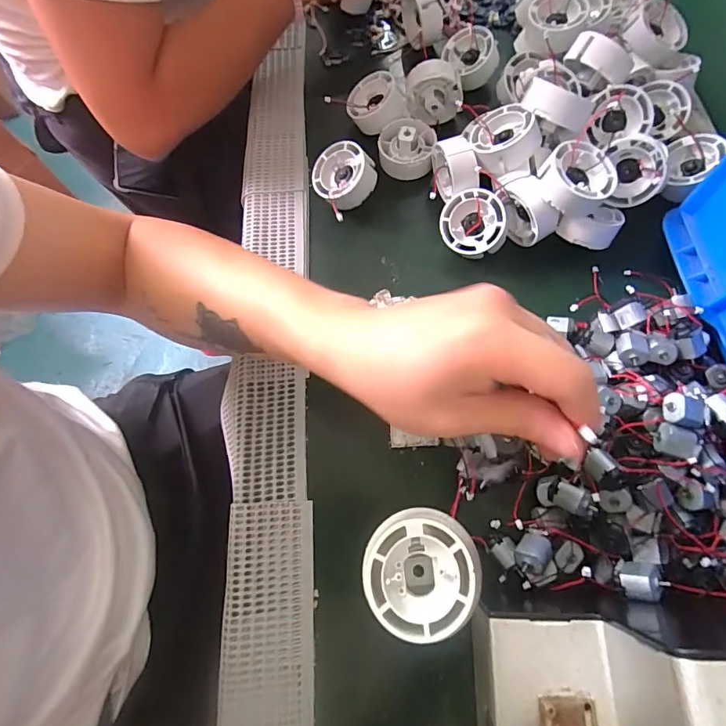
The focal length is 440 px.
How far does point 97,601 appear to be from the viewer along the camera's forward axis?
0.332 meters

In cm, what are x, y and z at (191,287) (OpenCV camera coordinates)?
(-11.1, -5.2, 29.5)

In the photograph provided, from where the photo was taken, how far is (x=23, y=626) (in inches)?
11.18

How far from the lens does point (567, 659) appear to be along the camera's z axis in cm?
22.1

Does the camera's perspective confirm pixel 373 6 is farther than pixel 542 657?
Yes

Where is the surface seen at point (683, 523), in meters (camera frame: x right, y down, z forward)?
(0.198, 0.097, 0.272)

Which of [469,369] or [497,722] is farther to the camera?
[497,722]

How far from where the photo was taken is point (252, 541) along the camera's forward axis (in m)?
0.322

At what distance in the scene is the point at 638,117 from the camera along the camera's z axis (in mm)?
341

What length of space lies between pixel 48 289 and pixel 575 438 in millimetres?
326

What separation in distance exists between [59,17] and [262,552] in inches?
16.67

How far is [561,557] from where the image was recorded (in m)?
0.284

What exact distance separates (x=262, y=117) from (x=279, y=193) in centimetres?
9.7

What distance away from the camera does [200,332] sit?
0.309m

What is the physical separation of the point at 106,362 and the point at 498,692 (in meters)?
1.193

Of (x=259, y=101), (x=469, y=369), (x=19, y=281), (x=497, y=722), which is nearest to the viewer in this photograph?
(x=469, y=369)

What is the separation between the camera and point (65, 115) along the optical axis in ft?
1.727

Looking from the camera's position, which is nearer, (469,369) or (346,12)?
(469,369)

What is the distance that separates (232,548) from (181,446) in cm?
15.3

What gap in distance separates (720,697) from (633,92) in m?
0.393

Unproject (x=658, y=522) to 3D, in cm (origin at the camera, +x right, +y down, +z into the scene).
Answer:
(18.4, 9.8, 27.5)

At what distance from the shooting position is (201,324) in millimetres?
302

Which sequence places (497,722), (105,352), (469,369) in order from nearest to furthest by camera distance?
(469,369), (497,722), (105,352)
